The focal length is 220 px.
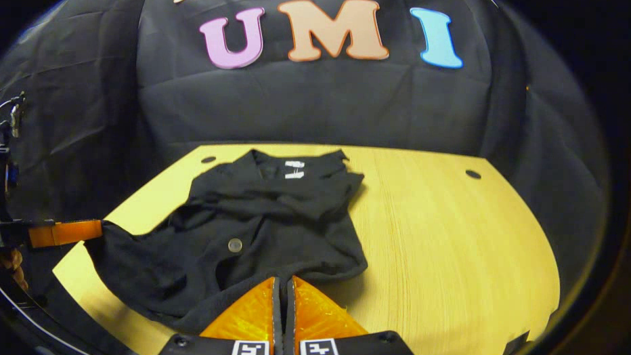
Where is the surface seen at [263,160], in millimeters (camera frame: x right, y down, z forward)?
(-147, -59, 626)

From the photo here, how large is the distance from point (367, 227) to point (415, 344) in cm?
22.1

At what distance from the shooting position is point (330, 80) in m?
0.719

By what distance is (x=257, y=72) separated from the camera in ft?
2.438

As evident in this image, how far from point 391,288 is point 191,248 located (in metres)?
0.290

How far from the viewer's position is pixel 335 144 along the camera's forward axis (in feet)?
2.756

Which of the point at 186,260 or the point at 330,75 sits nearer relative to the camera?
the point at 186,260

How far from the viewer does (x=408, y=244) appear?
306mm

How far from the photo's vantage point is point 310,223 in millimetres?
328

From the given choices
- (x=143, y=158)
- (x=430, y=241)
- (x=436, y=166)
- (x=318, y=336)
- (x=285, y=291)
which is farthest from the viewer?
(x=143, y=158)

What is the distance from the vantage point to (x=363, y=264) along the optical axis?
0.253 meters

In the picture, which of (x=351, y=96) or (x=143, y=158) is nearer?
(x=351, y=96)

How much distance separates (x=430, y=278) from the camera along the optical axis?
0.245 meters

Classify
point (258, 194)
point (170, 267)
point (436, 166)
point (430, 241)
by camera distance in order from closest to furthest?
point (170, 267) → point (430, 241) → point (258, 194) → point (436, 166)

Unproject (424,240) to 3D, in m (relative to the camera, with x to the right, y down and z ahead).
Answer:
(0.178, 0.104, 0.312)

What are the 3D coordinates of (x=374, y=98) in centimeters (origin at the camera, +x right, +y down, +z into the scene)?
(21.1, -31.4, 72.2)

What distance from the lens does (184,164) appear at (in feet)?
2.032

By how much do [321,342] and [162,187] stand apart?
1.897ft

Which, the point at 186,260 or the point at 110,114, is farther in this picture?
the point at 110,114

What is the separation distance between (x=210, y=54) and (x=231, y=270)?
35.44 inches

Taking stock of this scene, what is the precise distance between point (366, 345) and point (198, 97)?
1032 millimetres

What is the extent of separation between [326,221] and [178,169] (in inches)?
20.09

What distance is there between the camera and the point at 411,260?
277 millimetres
